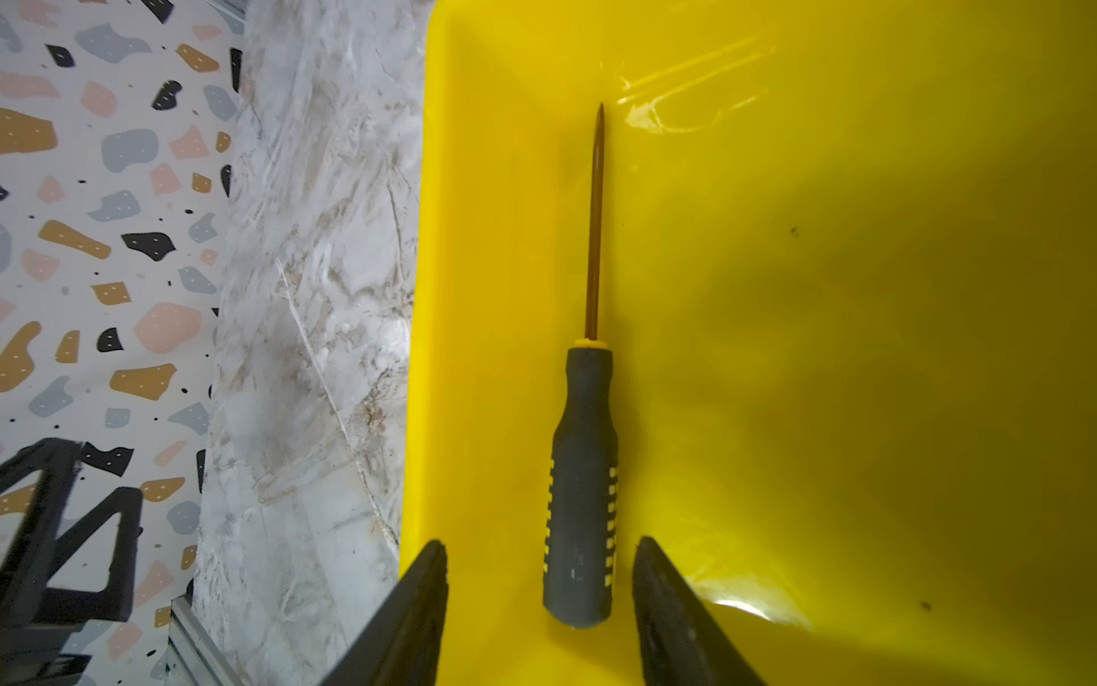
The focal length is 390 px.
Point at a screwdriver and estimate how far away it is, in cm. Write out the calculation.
Pixel: (582, 474)
Opposite edges: (575, 627), (603, 107)
Span in the image = √((603 - 575)² + (627 - 107)²) = 521 px
Physical span ≈ 18.4 cm
Depth = focal length × physical span / span in the image = 390 × 18.4 / 521 = 13.8 cm
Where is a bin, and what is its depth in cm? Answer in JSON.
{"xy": [831, 298], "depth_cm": 11.9}
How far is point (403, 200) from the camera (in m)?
0.253
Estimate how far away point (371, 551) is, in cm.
24.9
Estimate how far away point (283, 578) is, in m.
0.313
